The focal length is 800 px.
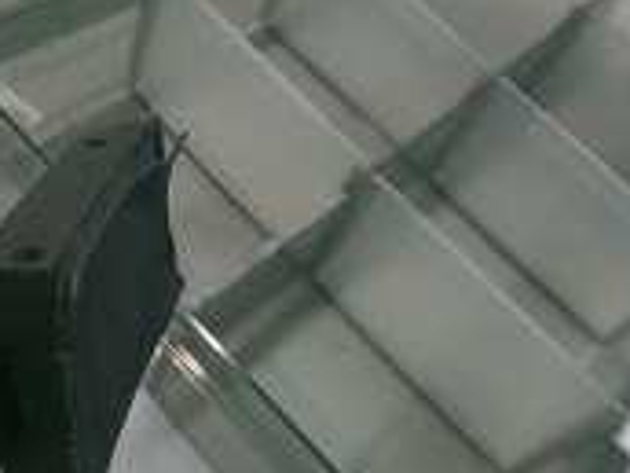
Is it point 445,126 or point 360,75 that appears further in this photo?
point 360,75

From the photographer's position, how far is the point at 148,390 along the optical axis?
15.8 centimetres

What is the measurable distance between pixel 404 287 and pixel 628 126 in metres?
0.096

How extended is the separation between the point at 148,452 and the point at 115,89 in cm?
8.7

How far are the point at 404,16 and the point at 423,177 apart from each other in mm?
44

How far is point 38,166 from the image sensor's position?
13.3 centimetres

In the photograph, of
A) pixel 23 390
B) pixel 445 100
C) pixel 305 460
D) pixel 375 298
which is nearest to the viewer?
pixel 23 390

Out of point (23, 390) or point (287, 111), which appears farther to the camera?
point (287, 111)

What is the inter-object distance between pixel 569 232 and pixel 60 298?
142 millimetres

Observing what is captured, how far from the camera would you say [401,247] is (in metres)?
0.157

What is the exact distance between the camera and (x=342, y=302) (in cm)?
18.0

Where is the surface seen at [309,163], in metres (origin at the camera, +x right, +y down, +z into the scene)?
(-0.001, -0.015, 0.164)

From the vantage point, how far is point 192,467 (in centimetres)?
15.6

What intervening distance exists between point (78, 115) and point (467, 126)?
0.093m

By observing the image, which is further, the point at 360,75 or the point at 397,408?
the point at 360,75

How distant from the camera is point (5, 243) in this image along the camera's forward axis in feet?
0.251

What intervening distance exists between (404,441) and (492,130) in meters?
0.074

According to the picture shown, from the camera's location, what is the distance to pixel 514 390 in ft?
0.518

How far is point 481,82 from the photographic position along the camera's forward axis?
0.586 feet

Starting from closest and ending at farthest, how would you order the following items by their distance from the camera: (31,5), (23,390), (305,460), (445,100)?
(23,390), (305,460), (31,5), (445,100)

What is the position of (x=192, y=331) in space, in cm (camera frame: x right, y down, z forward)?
(-1.9, 1.5, 12.6)

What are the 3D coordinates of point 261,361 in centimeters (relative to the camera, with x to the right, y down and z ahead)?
(-1.1, 2.6, 17.1)

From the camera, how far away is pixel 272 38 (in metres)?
0.221
